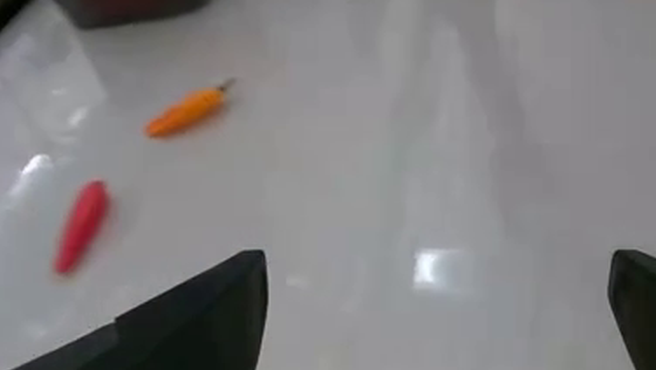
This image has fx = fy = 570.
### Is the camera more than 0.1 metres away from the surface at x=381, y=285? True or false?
True

